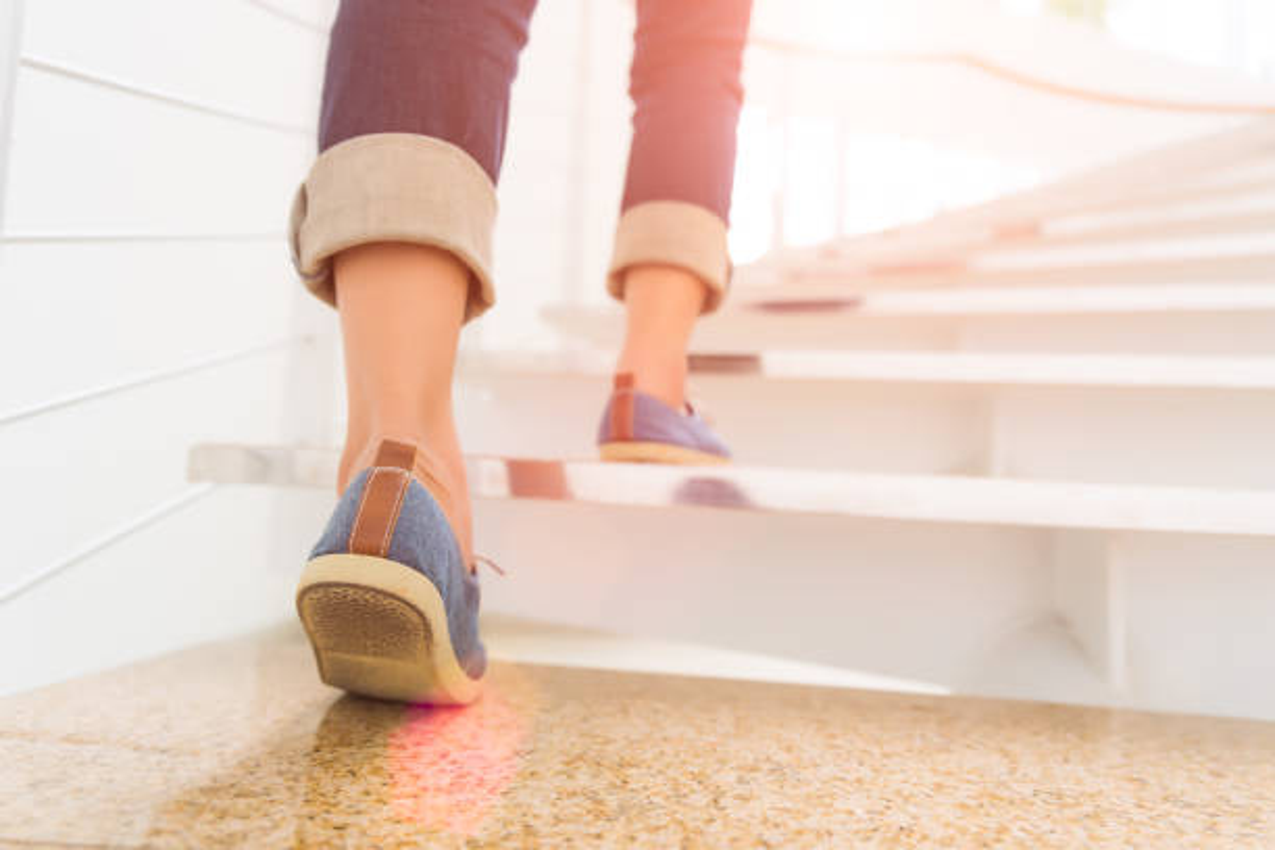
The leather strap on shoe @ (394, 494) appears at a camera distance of 586 mm.
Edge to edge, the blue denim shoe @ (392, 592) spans 102 mm.
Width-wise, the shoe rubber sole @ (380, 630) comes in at 80 mm.
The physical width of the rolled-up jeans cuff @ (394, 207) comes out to 114 mm.
